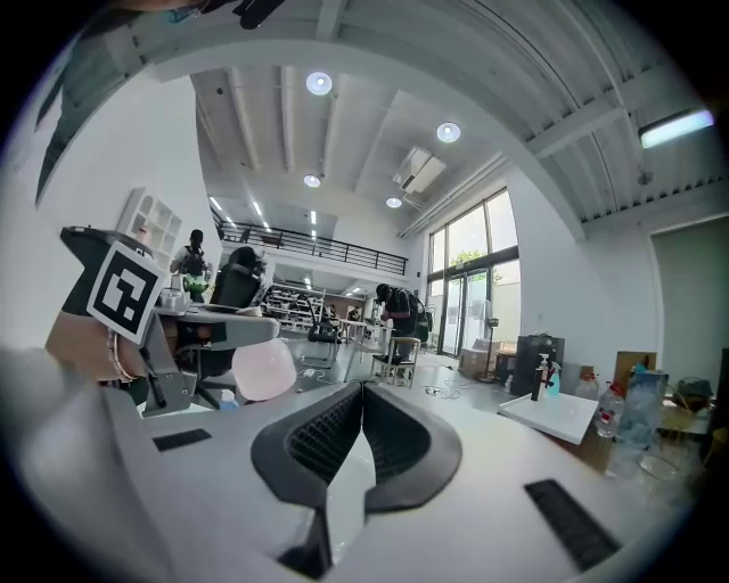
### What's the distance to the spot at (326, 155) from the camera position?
The spot at (326, 155) sits about 4.906 metres away.

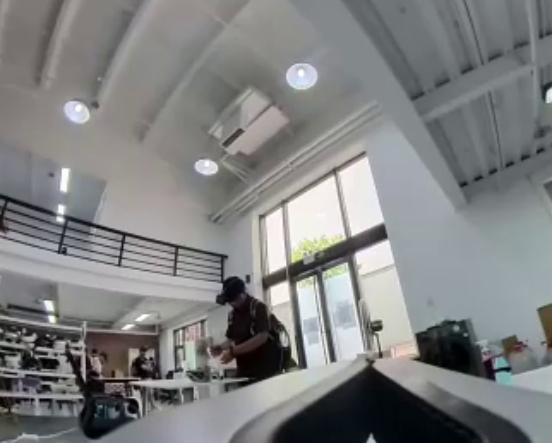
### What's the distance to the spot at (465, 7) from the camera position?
The spot at (465, 7) sits about 1.127 metres away.

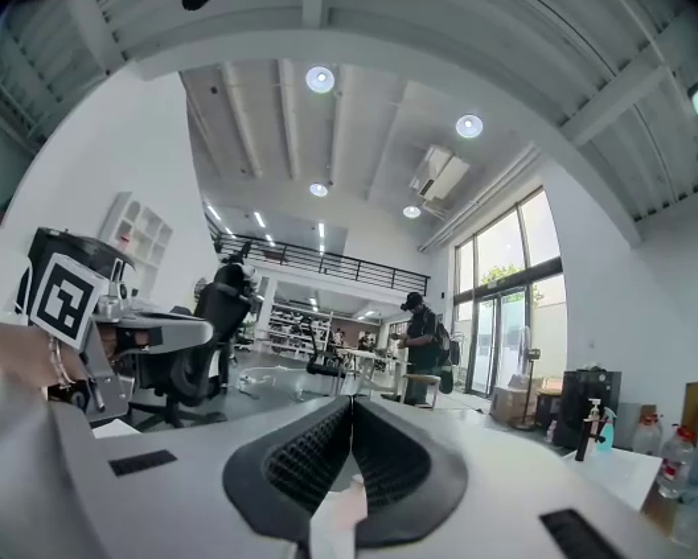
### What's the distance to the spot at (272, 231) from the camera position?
The spot at (272, 231) sits about 8.722 metres away.

